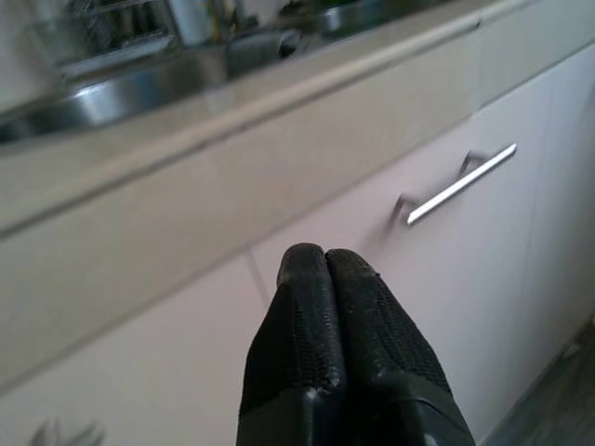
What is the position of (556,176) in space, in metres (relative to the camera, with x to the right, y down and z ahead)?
(0.353, -0.065, 0.510)

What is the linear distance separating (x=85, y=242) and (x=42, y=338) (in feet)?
0.177

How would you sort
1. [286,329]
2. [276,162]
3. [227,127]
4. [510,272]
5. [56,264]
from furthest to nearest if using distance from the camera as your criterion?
[510,272] → [276,162] → [227,127] → [56,264] → [286,329]

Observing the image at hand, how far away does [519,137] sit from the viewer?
0.412 metres

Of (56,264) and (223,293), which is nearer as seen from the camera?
(56,264)

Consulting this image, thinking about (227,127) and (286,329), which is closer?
(286,329)

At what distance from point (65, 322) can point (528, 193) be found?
51.1 cm

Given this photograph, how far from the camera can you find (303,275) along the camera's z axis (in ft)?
0.244

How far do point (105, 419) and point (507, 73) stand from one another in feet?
1.391

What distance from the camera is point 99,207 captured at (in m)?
0.178

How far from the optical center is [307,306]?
0.067m

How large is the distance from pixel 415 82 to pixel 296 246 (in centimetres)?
23.2

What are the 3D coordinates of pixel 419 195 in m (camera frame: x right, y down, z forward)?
(0.108, -0.025, 0.336)

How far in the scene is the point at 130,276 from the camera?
0.653 feet

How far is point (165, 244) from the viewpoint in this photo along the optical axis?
0.670 feet

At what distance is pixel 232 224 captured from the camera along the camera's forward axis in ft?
0.738

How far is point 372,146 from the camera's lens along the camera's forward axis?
0.271m

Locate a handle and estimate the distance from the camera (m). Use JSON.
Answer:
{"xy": [456, 186], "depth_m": 0.319}
